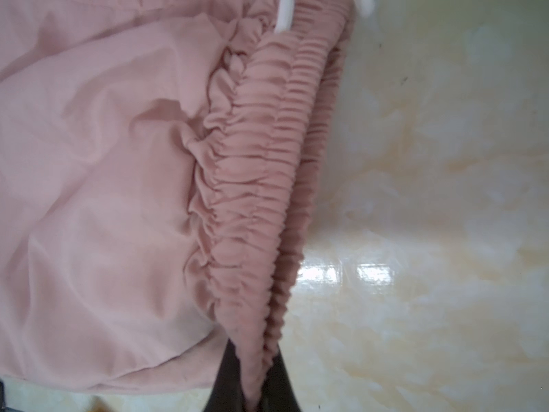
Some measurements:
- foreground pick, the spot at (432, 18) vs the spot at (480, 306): spot at (432, 18)
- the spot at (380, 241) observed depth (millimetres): 143
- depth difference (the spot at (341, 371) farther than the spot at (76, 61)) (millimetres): 47
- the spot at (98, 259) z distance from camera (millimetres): 120
